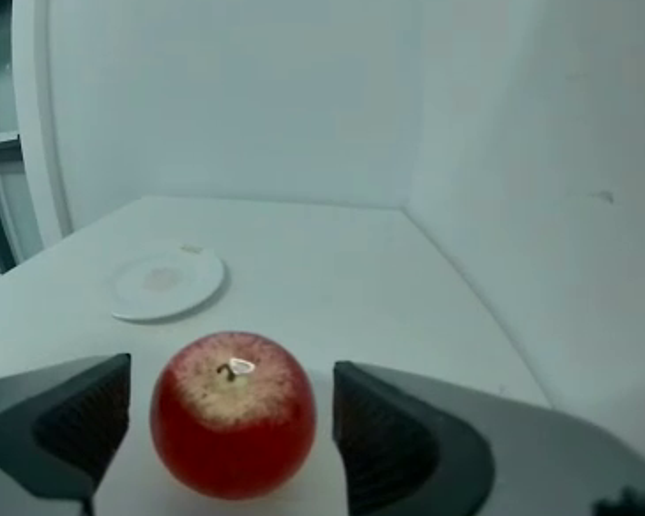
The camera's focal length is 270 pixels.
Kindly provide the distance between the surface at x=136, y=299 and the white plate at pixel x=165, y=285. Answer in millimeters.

Looks like 36 mm.

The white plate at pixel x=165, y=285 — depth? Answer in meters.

0.256 m.

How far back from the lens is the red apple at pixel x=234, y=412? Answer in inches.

It's 2.5 in away.

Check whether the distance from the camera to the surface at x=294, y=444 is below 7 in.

yes

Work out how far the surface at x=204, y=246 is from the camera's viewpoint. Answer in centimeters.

It's roughly 35.0 cm from the lens.

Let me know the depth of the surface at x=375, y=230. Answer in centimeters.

About 47.6 cm from the camera.

